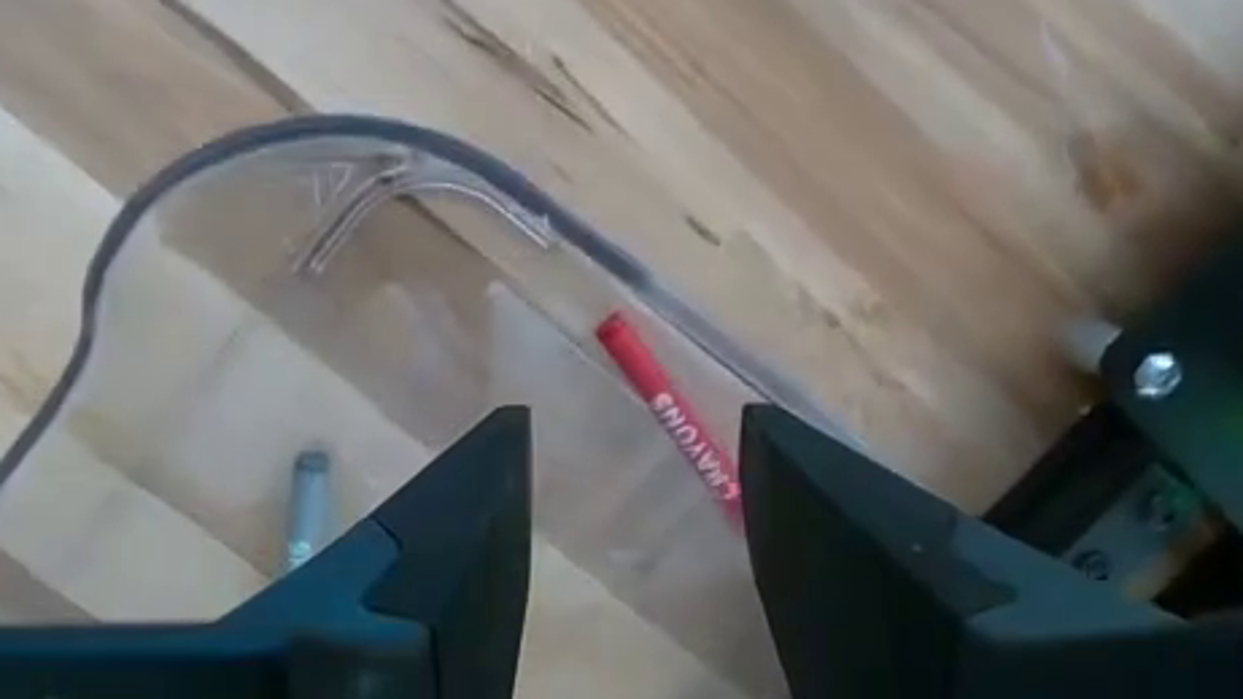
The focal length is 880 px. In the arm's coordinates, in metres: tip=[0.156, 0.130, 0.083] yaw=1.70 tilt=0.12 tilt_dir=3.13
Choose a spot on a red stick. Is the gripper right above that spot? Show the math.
Red stick: at (705, 454)
Spot straight below the gripper: (602, 269)
Gap right in the picture ~ 0.026 m
Gap up in the picture ~ -0.048 m
Picture right, in the arm's axes = (cos(yaw), sin(yaw)) = (cos(1.70), sin(1.70)) = (-0.129, 0.992)
Picture up, in the arm's axes = (-sin(yaw), cos(yaw)) = (-0.992, -0.129)
Move = gap right * picture right + gap up * picture up = 0.026 * (-0.129, 0.992) + (-0.048) * (-0.992, -0.129) = (0.044, 0.032) m
New position = tip + move = (0.156, 0.130) + (0.044, 0.032) = (0.200, 0.162) m
Length of the move = sqrt(0.044**2 + 0.032**2) = 0.054 m
Lined up (within 0.02 m)? 0.054 >= 0.02, so no
